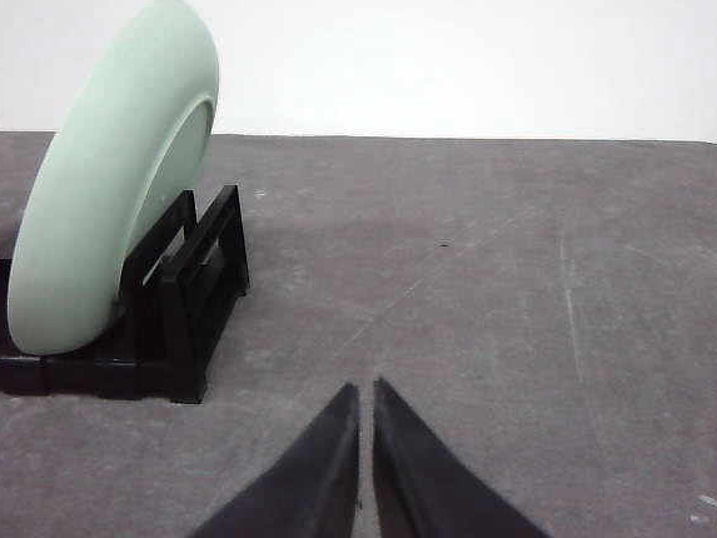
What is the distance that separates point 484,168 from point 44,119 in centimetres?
55.2

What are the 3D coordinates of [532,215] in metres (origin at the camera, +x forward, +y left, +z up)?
(0.510, -0.157, 0.048)

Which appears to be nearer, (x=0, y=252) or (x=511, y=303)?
(x=511, y=303)

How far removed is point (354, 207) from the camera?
0.526m

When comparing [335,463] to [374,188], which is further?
[374,188]

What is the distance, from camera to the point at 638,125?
690 mm

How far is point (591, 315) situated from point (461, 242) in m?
0.126

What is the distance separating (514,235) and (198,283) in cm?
27.4

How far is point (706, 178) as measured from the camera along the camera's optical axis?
0.589 metres

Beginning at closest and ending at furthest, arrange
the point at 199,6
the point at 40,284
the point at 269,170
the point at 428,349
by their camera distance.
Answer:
the point at 40,284
the point at 428,349
the point at 269,170
the point at 199,6

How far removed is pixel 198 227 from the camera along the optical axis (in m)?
0.316

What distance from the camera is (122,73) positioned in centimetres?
22.5

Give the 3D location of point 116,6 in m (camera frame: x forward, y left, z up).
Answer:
(0.654, 0.277, 0.301)

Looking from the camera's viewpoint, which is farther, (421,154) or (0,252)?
(421,154)

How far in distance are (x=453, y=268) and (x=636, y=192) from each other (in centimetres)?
25.1

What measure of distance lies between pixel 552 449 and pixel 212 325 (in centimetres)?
19.9

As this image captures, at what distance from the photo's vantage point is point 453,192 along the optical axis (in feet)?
1.827

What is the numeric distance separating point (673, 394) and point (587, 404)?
0.166 feet

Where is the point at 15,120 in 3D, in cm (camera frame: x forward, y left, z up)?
(72.6, 43.5, 18.9)

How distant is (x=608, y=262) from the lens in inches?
17.17

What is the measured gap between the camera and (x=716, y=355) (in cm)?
33.8

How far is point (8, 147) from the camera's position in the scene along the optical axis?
666 millimetres

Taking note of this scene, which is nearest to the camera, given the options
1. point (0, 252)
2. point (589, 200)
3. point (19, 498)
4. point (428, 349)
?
point (19, 498)
